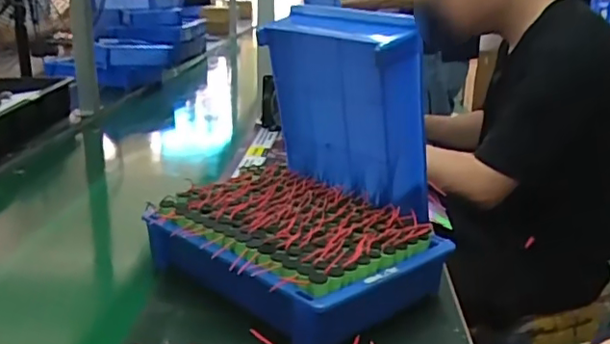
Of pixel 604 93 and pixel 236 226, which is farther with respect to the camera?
pixel 604 93

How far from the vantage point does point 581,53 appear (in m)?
1.052

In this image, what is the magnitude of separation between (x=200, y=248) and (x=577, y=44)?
0.797 meters

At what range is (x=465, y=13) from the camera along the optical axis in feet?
3.599

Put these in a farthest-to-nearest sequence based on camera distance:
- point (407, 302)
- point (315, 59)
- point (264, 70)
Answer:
point (264, 70), point (315, 59), point (407, 302)

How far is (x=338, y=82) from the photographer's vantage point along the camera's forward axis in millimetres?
681

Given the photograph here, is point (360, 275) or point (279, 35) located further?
point (279, 35)

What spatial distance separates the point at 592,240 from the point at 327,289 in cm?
77.9

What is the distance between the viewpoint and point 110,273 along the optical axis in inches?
64.04

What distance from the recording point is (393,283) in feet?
1.898

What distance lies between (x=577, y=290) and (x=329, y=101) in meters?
0.749

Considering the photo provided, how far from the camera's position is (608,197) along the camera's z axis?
1.055 metres

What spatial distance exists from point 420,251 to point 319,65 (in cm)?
24.3

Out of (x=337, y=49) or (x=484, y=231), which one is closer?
(x=337, y=49)

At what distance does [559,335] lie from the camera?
117.3 centimetres

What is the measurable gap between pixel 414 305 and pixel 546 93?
558mm

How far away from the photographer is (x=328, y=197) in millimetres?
704

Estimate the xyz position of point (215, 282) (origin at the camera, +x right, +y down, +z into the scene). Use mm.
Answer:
(-94, 115, 614)

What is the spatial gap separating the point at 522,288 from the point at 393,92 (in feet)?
2.112

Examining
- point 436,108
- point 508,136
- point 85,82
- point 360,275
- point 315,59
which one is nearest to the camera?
point 360,275

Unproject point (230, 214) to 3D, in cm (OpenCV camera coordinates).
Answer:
(-8.4, 4.8, 66.4)

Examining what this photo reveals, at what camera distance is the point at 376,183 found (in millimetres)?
745

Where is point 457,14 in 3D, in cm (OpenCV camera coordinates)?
(29.1, -29.9, 113.4)
